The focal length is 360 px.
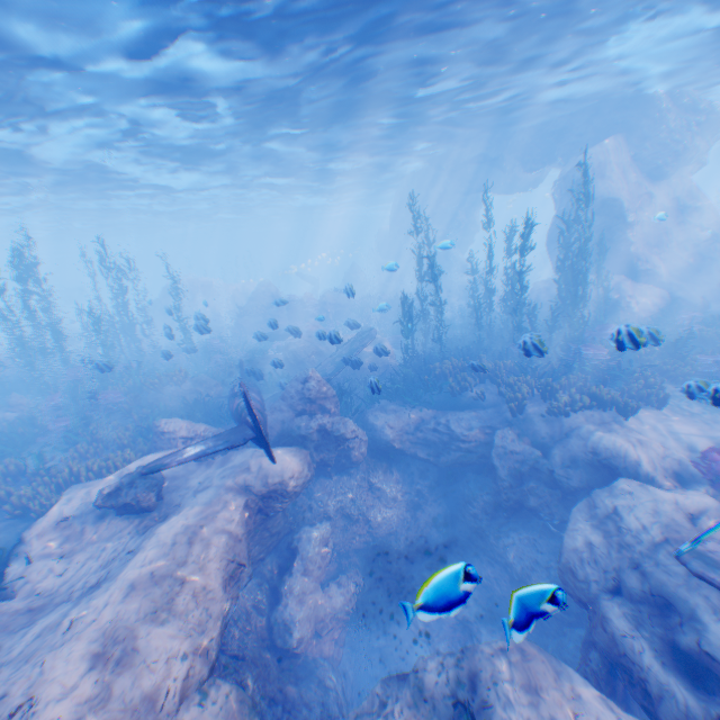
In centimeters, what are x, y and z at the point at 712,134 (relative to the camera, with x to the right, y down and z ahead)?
(2039, -1304, 2081)

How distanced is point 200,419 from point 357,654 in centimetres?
1077

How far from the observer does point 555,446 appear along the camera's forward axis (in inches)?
431

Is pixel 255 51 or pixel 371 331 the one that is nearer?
pixel 255 51

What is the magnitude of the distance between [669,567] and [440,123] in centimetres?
2273

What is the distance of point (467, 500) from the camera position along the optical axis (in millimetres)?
12609

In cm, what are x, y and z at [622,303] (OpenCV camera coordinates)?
(1352, -292, 1853)

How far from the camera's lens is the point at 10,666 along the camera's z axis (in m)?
5.40

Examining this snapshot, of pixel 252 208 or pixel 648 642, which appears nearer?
pixel 648 642

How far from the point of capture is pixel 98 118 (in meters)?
15.3

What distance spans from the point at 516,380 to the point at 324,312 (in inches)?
723

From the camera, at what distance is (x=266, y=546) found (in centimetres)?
1023

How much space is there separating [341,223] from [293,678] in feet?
242

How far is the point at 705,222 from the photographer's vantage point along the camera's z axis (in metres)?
20.5

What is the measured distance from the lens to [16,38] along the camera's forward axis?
9898 millimetres

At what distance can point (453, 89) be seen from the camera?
16.5 metres

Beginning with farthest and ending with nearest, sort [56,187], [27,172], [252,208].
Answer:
[252,208] → [56,187] → [27,172]

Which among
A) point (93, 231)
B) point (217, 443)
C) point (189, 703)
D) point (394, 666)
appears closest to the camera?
point (189, 703)

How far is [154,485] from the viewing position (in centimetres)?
888

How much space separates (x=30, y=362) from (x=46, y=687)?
17920 mm

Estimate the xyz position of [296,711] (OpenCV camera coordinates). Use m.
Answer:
(-1.43, 7.91, 8.10)

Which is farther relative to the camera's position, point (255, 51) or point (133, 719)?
point (255, 51)

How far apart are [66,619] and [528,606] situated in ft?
24.7
